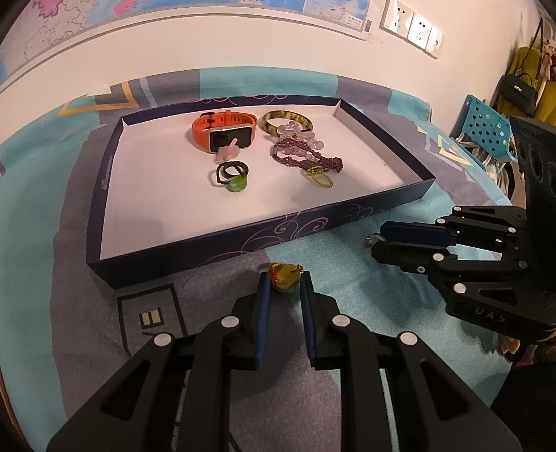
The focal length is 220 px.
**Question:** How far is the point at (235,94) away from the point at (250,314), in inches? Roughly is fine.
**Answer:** 13 inches

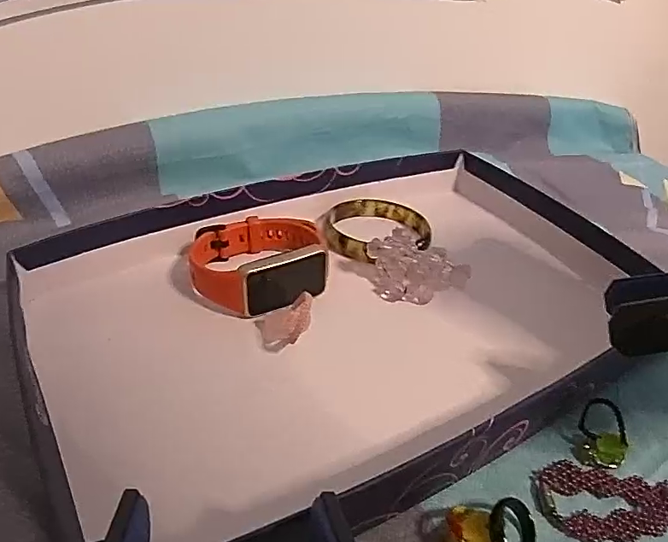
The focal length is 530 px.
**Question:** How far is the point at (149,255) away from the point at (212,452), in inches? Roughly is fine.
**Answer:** 5 inches

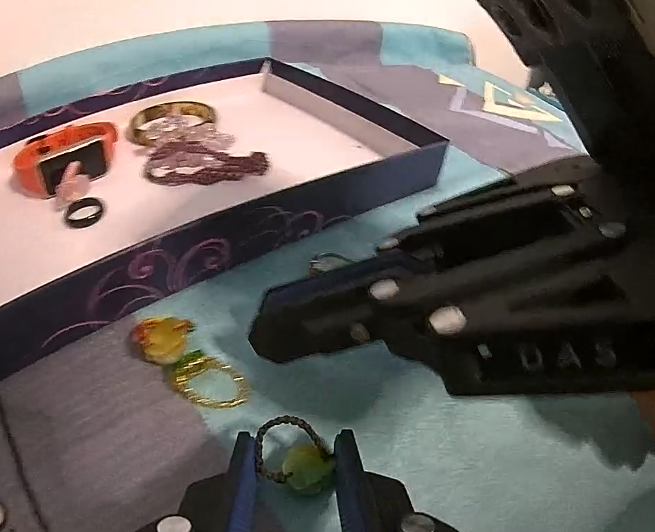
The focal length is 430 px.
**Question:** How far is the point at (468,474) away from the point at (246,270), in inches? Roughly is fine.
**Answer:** 5 inches

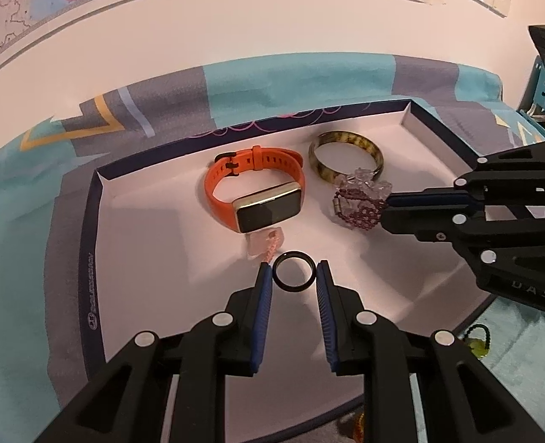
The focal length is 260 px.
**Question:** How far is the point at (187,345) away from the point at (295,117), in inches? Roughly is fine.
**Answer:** 7 inches

